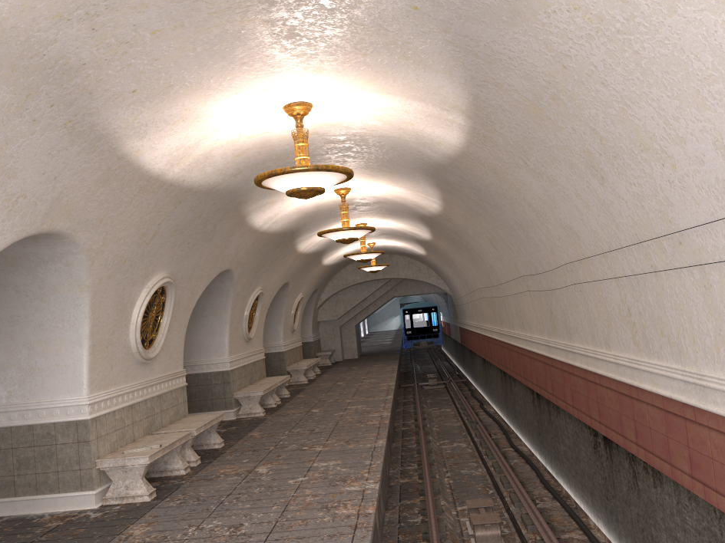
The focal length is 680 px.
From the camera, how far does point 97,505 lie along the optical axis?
24.8ft

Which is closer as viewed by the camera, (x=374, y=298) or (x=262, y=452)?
(x=262, y=452)

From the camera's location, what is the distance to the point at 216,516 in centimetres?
670

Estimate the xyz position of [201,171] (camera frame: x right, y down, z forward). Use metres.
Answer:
(-1.85, -1.15, 7.88)

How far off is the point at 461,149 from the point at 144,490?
5.15 m

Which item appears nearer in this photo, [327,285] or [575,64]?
[575,64]

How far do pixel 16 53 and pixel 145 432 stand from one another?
604 centimetres

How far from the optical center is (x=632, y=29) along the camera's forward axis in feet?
10.8

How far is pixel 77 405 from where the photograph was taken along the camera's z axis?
758 cm

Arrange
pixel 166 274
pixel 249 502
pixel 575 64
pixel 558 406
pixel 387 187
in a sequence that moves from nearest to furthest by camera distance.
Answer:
pixel 575 64 → pixel 249 502 → pixel 166 274 → pixel 558 406 → pixel 387 187

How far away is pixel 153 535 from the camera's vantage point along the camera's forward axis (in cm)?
628

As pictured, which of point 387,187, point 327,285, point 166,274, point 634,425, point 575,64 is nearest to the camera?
point 575,64

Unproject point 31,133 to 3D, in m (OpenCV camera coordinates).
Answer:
(-2.41, -1.00, 5.00)

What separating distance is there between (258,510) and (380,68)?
4378mm

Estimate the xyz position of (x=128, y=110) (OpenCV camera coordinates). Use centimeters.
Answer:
(-193, -133, 565)

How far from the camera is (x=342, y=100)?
22.3ft

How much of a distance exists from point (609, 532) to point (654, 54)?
6229mm

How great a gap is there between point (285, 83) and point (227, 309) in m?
7.84

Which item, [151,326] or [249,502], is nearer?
[249,502]

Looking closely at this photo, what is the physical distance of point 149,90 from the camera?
18.1 feet

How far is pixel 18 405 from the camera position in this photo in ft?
25.0

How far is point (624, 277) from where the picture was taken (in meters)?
5.74

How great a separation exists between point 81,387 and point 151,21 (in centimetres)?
457
